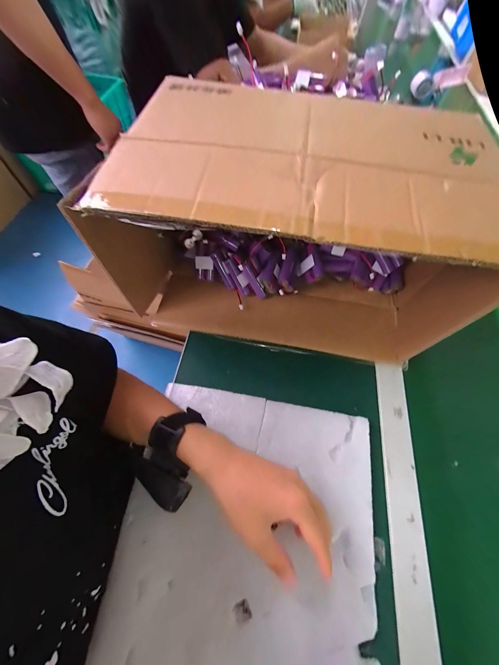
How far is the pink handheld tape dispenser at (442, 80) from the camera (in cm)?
83.8
